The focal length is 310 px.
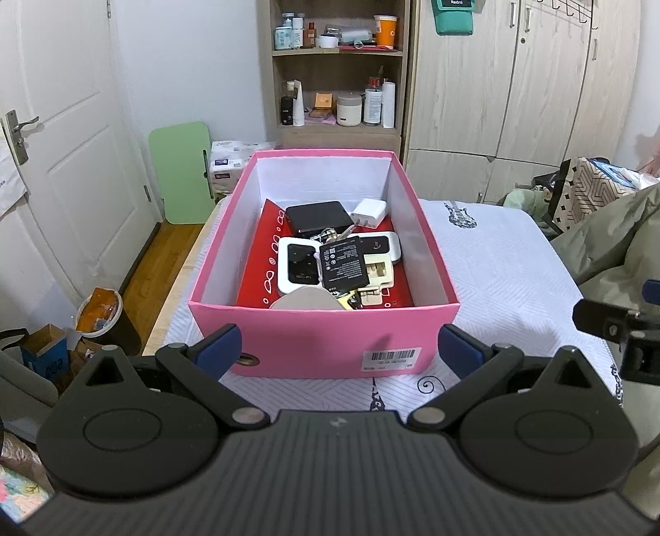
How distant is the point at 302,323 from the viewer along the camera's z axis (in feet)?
0.733

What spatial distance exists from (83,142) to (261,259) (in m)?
1.245

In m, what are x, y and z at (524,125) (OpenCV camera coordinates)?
(0.769, -0.513, 0.993)

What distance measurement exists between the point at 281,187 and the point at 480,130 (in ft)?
3.080

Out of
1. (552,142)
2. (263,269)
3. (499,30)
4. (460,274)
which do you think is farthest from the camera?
(552,142)

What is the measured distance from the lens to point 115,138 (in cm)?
118.2

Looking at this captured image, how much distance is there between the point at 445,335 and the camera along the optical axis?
12.1 cm

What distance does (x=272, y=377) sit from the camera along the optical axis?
0.284m

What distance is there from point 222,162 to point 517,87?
1264 millimetres

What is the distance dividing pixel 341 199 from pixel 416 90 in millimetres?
732

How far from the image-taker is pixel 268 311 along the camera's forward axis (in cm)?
21.6

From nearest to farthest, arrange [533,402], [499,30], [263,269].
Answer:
[533,402]
[263,269]
[499,30]

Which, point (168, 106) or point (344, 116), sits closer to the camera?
point (344, 116)

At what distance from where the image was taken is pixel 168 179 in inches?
60.24

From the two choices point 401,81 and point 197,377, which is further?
point 401,81

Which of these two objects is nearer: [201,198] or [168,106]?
[168,106]

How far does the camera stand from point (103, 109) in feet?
3.403

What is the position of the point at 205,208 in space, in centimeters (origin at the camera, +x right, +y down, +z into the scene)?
(-71.8, -24.6, 161.8)

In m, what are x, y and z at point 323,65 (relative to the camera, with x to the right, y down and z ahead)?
(-0.045, -0.810, 1.163)

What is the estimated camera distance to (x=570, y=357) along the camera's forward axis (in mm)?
67

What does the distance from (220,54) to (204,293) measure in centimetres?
138.1

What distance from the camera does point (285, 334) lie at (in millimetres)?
232

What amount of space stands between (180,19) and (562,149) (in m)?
1.851
